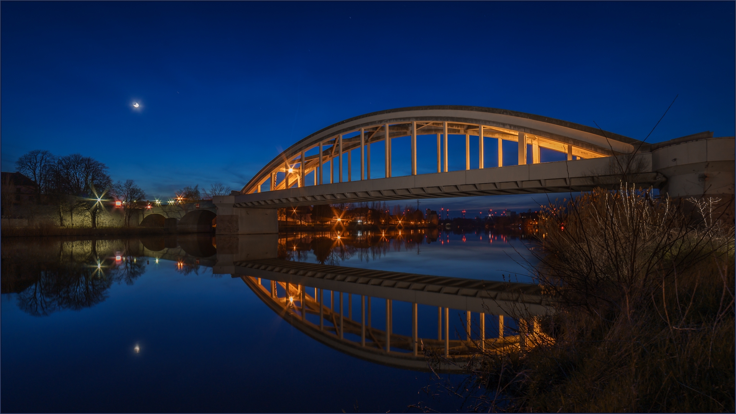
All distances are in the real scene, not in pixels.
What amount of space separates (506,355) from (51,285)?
12837mm

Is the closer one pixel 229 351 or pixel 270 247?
pixel 229 351

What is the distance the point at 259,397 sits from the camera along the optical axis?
3.63 m

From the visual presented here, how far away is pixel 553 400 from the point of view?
303cm

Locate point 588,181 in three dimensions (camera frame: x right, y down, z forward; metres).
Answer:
(11.29, -1.30, 16.59)

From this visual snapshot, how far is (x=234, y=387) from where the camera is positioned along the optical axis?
3826mm

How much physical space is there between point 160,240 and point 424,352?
39542 mm

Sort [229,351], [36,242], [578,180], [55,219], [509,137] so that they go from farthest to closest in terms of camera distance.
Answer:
[55,219], [36,242], [509,137], [578,180], [229,351]

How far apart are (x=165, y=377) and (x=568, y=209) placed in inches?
251

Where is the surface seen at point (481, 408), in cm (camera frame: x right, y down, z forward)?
(118, 210, 338)

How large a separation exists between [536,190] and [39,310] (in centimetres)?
2183

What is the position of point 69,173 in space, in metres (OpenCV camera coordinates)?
(-43.49, -4.83, 47.19)

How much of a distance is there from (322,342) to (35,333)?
17.1 feet

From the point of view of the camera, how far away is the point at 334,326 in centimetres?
638

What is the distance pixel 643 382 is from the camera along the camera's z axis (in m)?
2.74

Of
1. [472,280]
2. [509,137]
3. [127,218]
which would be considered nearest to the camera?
[472,280]

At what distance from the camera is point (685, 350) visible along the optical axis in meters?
2.80

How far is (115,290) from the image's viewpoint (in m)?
9.54

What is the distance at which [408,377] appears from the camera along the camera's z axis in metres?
4.16

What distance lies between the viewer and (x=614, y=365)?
289 centimetres

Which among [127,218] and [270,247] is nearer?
[270,247]

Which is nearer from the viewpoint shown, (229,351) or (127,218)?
(229,351)

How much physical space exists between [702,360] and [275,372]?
14.3 feet
